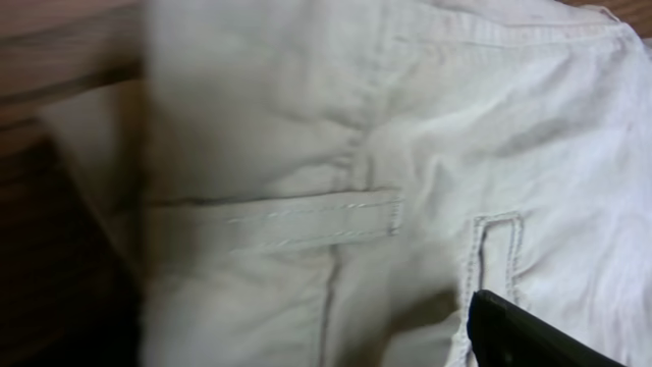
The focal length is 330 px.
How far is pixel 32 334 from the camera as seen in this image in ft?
0.265

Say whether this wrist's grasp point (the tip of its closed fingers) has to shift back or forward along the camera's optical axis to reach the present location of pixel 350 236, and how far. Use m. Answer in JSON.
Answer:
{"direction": "forward", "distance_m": 0.027}

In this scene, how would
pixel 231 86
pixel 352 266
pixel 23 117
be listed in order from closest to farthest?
pixel 23 117, pixel 231 86, pixel 352 266

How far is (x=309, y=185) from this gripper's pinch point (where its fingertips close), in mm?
39

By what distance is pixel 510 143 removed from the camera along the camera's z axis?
0.573 ft

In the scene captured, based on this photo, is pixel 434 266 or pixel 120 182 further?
pixel 434 266

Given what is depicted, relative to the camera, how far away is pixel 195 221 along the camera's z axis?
0.095 meters

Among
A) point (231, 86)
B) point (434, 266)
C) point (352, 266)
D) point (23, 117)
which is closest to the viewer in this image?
point (23, 117)

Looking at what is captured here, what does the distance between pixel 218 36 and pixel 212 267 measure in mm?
69

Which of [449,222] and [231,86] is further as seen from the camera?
[449,222]

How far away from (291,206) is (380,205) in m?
0.038

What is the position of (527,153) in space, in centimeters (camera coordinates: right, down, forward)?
(11.0, -1.7, 18.1)

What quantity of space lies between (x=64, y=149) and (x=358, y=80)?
94mm

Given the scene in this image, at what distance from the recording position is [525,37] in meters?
0.180

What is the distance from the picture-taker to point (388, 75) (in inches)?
5.26

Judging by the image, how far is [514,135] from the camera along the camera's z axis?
0.177 m

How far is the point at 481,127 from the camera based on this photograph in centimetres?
16.4

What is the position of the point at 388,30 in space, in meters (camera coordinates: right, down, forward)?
(0.025, -0.062, 0.133)

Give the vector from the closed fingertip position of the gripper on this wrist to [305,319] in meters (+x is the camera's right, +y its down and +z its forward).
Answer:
(-0.006, 0.012, 0.016)

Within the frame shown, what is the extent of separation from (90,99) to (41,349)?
2.51 inches

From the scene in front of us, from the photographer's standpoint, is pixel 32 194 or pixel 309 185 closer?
pixel 32 194

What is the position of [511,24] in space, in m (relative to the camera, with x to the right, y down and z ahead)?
(0.098, -0.085, 0.174)

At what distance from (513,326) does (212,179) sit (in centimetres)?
8.6

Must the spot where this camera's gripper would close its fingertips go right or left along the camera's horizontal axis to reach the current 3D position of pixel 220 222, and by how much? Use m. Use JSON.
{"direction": "left", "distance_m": 0.031}

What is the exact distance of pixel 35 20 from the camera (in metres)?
0.078

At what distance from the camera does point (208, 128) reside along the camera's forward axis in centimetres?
9.8

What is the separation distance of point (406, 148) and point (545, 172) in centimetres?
10.7
